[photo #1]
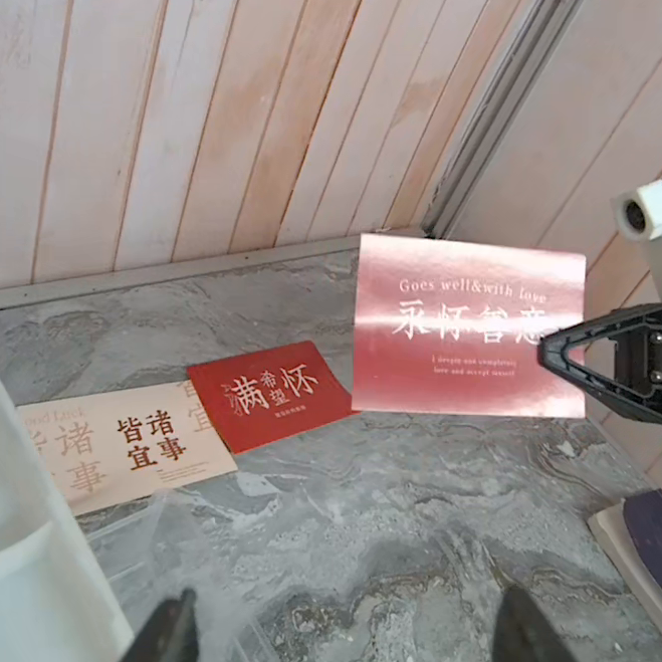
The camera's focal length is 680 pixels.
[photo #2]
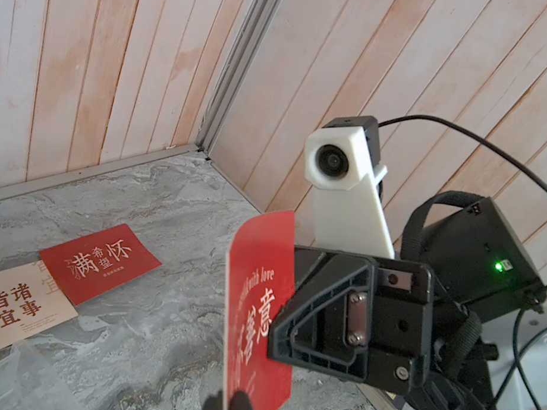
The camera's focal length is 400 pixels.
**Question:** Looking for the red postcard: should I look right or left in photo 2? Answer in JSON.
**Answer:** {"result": "left"}

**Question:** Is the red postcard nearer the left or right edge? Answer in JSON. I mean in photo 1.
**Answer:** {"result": "right"}

